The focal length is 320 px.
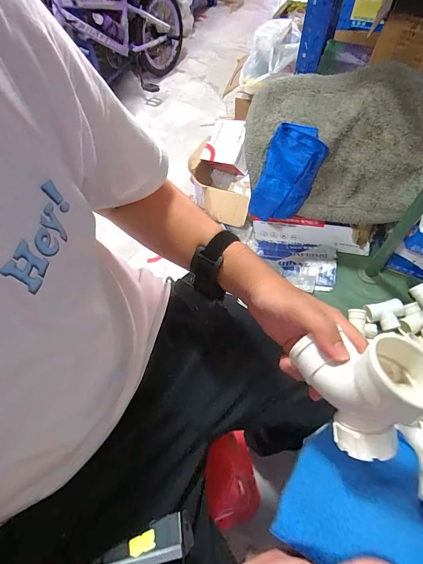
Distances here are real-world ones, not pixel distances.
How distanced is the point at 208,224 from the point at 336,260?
0.876m

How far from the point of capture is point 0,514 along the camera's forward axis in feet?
0.970

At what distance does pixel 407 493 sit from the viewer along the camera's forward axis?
0.897ft

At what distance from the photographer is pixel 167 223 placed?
15.06 inches

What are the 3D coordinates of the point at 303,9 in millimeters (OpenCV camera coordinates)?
(589, -1742, 1877)

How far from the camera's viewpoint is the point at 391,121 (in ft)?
2.698

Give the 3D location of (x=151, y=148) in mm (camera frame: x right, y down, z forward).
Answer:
(-62, -141, 326)

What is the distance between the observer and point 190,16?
192.2 centimetres

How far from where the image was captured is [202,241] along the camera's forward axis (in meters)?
0.368

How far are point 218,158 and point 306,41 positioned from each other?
49.1 centimetres

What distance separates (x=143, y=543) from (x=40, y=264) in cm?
24.1

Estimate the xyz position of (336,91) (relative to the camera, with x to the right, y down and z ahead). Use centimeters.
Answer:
(37.9, -57.8, 91.2)

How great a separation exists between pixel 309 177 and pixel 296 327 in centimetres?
75.7

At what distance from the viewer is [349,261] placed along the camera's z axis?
1.154 metres

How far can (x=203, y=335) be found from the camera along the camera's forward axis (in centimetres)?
44.4

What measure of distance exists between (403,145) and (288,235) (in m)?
0.471

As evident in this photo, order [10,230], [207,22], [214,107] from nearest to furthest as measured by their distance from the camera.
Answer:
[10,230], [214,107], [207,22]

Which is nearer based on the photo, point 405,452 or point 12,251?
point 12,251

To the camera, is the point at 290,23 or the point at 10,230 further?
the point at 290,23

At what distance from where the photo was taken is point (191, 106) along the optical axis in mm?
1659

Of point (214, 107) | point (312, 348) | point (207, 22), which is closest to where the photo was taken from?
point (312, 348)

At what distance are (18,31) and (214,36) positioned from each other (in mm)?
2417

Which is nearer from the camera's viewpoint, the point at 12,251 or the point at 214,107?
the point at 12,251
